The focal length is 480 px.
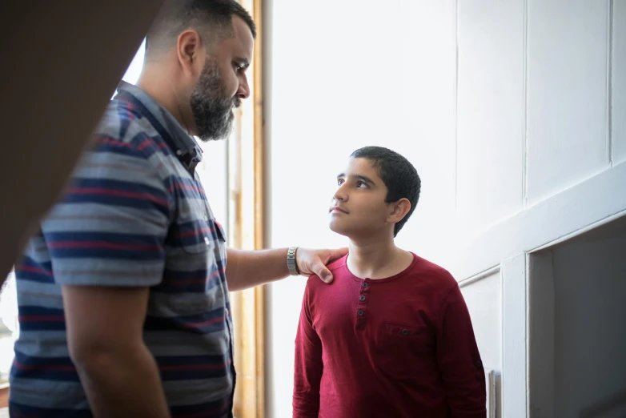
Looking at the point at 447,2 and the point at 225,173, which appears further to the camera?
the point at 225,173

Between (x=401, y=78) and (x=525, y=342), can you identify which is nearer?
(x=525, y=342)

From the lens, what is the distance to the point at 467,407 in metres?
1.03

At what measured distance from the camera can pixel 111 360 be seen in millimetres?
588

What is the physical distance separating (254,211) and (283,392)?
27.3 inches

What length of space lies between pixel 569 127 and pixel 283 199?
3.34 feet

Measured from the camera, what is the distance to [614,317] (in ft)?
4.43

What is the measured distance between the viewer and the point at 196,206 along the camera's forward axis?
0.73 m

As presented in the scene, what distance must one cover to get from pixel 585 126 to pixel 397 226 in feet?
1.63

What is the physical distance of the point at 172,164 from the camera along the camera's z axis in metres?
0.70

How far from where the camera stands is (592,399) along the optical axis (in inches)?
52.2

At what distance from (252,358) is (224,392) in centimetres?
112

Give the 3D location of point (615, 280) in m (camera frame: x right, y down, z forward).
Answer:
(0.84, 0.20, 1.34)

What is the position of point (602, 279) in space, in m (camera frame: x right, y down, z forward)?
(0.79, 0.19, 1.31)

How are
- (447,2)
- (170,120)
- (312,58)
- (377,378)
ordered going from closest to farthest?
(170,120) → (377,378) → (447,2) → (312,58)

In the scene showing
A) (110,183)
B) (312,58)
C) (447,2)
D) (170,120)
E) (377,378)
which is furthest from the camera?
(312,58)

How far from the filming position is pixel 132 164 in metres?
0.61

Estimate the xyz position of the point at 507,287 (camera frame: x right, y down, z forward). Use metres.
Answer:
(0.50, 0.20, 1.22)

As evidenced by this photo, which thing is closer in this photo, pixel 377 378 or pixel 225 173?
pixel 377 378

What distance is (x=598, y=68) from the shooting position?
43.1 inches

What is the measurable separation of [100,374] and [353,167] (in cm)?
74

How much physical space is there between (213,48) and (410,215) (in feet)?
2.13

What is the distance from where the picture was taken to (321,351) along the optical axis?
1.18 meters
